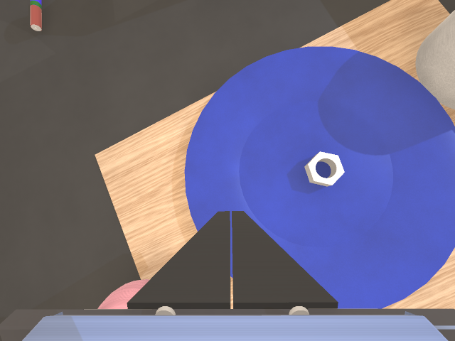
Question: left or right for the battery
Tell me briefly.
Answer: Hmm, left.

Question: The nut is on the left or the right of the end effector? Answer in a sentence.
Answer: It's right for the nut.

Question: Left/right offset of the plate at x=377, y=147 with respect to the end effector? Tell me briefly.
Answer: Approximately 12.9 centimetres right.

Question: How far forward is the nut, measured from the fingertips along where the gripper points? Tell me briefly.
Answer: 7.0 centimetres along the approach axis.

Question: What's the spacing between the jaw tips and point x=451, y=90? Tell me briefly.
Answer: 21.4 centimetres in a straight line.

